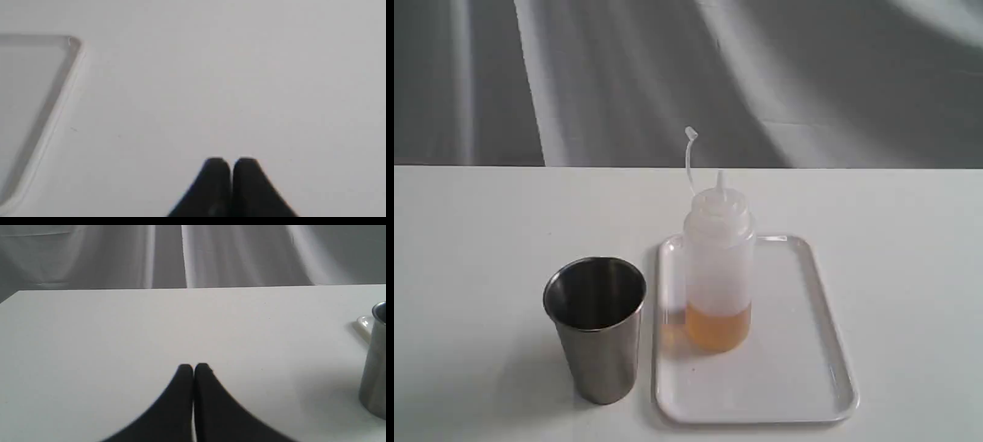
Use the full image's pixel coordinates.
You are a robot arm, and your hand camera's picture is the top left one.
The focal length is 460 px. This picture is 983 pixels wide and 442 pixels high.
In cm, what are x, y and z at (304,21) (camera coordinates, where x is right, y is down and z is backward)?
(15.2, -11.9, -61.6)

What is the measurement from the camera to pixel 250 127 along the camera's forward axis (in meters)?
0.422

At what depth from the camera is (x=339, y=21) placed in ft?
2.028

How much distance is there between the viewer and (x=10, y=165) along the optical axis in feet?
1.222

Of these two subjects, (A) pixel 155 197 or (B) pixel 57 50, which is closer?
(A) pixel 155 197

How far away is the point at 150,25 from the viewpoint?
58.3 cm

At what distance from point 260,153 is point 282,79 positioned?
0.127 m

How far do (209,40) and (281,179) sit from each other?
0.241 metres

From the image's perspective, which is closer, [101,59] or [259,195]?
[259,195]

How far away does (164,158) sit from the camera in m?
0.384

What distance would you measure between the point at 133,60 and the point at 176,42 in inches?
2.53

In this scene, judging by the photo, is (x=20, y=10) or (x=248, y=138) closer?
(x=248, y=138)

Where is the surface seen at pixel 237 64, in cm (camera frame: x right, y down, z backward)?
(5.0, -4.9, -51.2)

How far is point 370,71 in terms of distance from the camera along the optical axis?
0.512 m

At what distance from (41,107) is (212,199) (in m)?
0.365

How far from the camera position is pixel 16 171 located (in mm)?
366

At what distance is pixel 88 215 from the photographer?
1.096 ft
